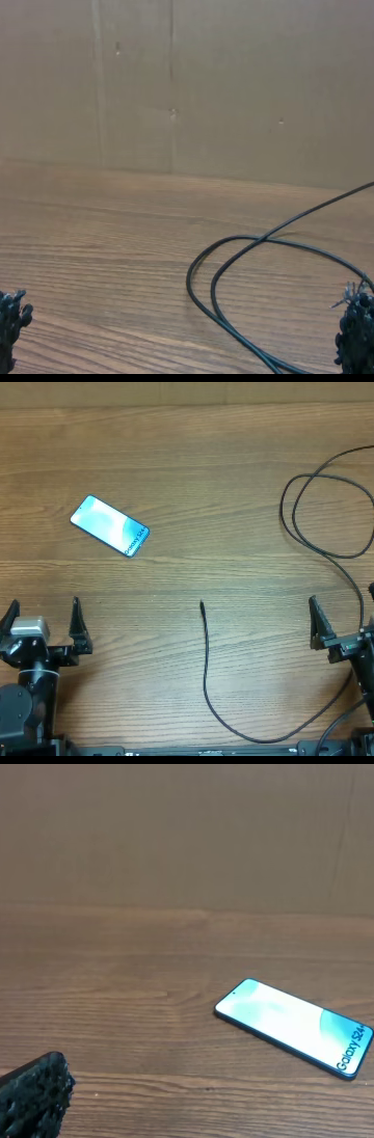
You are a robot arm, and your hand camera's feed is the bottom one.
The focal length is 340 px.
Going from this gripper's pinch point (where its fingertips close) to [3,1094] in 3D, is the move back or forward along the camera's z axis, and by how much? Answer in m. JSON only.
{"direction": "back", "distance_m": 0.020}

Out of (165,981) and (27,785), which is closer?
(165,981)

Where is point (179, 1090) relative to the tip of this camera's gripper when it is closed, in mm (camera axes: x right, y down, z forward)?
(-18, 86, 197)

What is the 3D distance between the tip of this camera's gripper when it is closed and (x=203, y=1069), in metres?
0.228

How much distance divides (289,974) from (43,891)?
1.587ft

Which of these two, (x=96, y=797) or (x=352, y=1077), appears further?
(x=96, y=797)

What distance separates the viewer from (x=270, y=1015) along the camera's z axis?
1.157 feet

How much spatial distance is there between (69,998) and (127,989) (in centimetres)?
6.4

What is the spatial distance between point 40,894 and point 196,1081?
1.696 ft

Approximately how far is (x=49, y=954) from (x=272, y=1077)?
359 mm

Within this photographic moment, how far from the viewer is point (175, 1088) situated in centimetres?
29.4

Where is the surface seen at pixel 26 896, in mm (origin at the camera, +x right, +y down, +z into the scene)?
(-297, -102, 678)

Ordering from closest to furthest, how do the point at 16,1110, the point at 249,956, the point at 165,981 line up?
the point at 16,1110 → the point at 165,981 → the point at 249,956

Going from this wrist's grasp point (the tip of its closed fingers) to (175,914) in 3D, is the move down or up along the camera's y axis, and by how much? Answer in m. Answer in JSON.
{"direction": "up", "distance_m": 0.100}

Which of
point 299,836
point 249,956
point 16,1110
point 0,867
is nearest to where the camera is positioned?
point 16,1110

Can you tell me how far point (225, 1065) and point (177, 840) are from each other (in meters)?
0.406

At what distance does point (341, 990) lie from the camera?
40.1 cm

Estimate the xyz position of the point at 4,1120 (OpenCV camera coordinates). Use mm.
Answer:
(-37, 35, 75)

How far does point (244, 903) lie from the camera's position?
2.030ft

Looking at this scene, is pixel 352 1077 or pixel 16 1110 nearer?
pixel 16 1110

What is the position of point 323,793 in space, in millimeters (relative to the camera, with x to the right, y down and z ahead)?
(218, -253, 513)

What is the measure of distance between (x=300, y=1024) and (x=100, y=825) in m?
0.466

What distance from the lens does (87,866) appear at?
0.631m

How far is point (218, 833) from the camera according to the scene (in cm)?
56.9

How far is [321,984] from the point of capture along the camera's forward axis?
1.353 ft

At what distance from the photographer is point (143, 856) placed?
607 millimetres

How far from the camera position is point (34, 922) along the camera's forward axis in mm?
605
